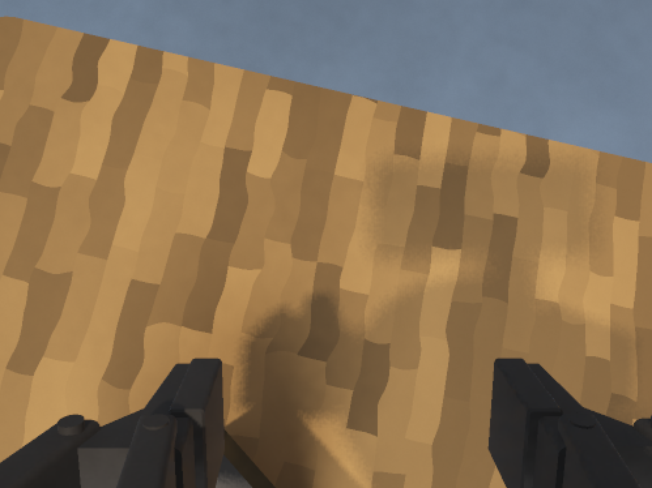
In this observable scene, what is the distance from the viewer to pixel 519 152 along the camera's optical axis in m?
0.363

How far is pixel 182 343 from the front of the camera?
0.313m

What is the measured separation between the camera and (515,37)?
1.245 ft

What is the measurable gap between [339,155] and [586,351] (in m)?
0.171

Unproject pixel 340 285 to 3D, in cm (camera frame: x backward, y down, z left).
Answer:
(-33.1, 2.2, -0.8)

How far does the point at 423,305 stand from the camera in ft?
1.099

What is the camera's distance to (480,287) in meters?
0.341

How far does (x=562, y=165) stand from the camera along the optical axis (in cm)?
36.5

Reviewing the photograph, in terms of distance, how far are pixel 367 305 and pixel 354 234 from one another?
39 mm

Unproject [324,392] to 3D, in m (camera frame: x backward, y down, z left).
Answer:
(-0.318, 0.074, 0.001)

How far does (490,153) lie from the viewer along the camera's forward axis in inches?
14.16

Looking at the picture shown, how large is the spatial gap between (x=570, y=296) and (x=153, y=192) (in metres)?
0.233

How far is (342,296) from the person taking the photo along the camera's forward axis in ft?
1.082

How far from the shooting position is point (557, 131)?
0.369 metres

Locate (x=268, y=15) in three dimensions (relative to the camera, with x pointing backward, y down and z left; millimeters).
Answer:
(-359, -133, 33)
